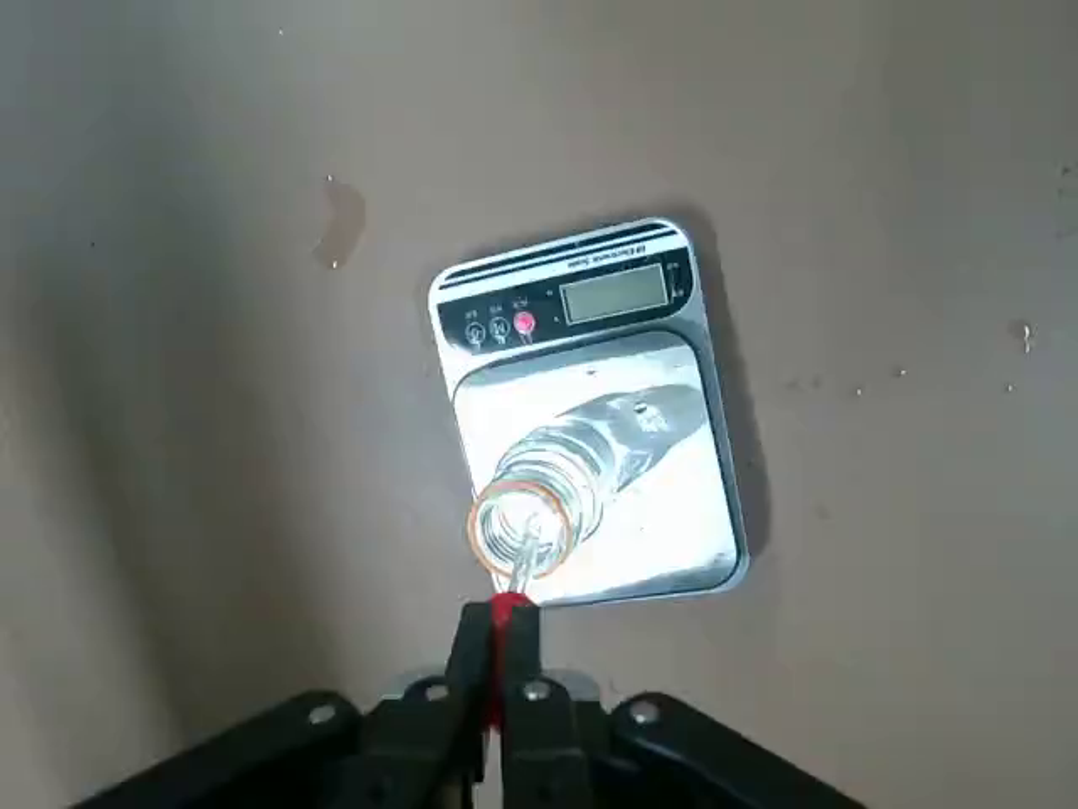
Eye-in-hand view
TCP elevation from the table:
23.3 centimeters
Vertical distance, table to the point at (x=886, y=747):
0.0 centimeters
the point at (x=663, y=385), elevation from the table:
3.2 centimeters
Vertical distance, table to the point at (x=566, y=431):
4.2 centimeters
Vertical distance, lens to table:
36.9 centimeters
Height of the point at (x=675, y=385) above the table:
3.3 centimeters
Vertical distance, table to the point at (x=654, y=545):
3.2 centimeters
